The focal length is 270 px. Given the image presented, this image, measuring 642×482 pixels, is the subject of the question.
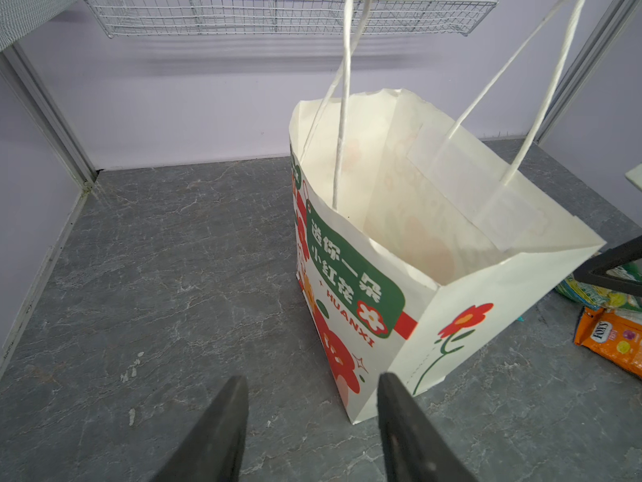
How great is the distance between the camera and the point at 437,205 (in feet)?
0.869

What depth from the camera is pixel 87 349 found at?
35.1 cm

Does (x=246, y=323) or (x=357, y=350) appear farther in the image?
(x=246, y=323)

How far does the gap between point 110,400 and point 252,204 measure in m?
0.357

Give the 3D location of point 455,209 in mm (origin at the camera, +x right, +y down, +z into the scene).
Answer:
(118, -26, 245)

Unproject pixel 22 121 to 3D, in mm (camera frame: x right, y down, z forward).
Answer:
(-528, -196, 449)

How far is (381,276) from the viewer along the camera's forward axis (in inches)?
5.96

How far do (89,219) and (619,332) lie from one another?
877mm

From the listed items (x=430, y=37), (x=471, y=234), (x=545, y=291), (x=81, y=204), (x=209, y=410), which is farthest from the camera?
(x=430, y=37)

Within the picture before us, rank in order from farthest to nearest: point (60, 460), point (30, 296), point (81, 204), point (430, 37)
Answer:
point (430, 37) → point (81, 204) → point (30, 296) → point (60, 460)

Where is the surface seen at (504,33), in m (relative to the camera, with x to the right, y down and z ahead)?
(0.407, -0.431, 0.613)

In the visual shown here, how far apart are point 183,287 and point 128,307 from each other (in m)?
0.079

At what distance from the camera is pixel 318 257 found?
8.04 inches

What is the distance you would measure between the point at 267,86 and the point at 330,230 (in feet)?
1.680

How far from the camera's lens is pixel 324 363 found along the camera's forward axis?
365mm

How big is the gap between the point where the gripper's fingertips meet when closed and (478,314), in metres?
0.141

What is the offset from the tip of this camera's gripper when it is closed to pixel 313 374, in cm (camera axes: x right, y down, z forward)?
(-0.6, 11.4, 26.3)

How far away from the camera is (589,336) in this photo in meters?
0.408

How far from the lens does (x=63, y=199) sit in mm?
519

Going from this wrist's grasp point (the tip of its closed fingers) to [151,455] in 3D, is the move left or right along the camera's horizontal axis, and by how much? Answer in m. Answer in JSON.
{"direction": "left", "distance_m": 0.182}

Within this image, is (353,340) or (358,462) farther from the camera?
(358,462)

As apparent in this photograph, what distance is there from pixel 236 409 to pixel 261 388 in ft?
0.966

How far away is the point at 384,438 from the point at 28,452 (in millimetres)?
423

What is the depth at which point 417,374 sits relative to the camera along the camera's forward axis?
0.259m

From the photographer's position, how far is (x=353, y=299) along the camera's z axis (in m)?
0.186

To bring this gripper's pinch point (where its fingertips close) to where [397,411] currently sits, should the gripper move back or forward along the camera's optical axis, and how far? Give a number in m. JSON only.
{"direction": "back", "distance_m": 0.018}

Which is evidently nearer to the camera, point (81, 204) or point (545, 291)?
point (545, 291)
